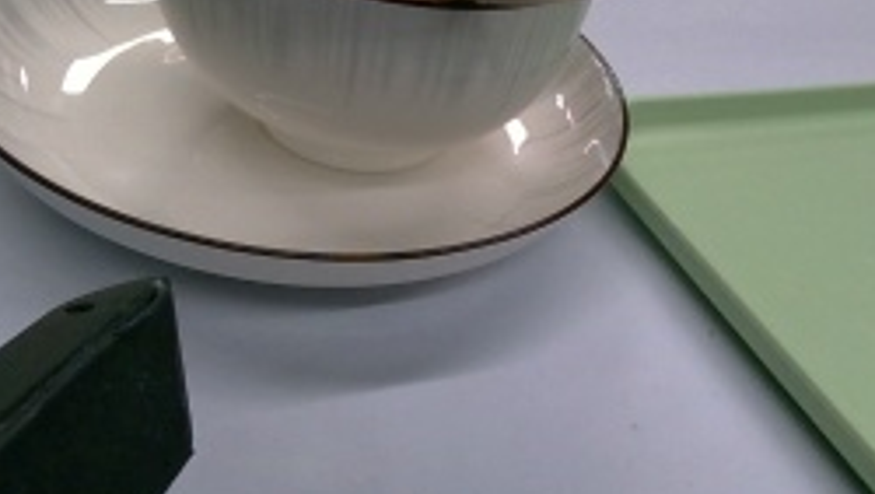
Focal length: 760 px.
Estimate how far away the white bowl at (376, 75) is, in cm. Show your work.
True span ≈ 9.7 cm
Edges: (169, 21), (582, 21)
Span in pixels = 582 - 169 = 413 px
Distance = focal length × true span / span in pixels = 760 × 9.7 / 413 = 17.8 cm
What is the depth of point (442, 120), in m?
0.181
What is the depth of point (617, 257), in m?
0.227
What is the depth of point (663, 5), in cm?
38.3
